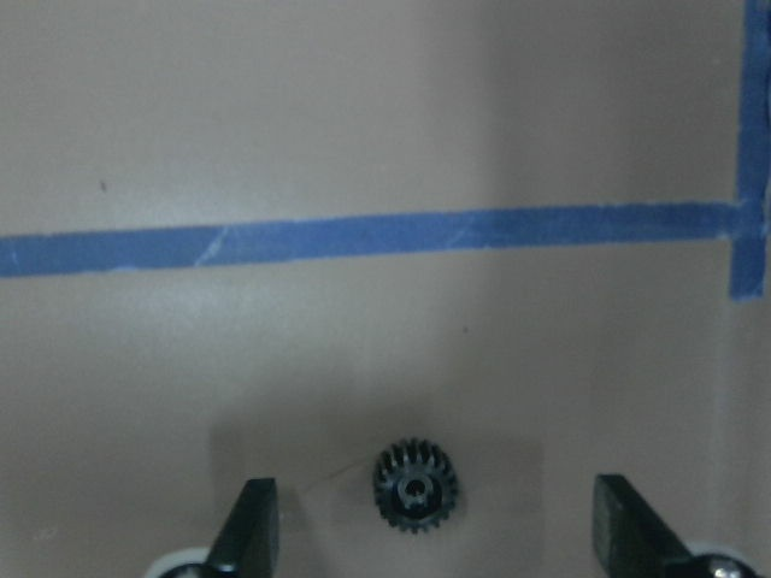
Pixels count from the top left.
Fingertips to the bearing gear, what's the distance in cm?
The gap between the jaw tips and the bearing gear is about 1.5 cm.
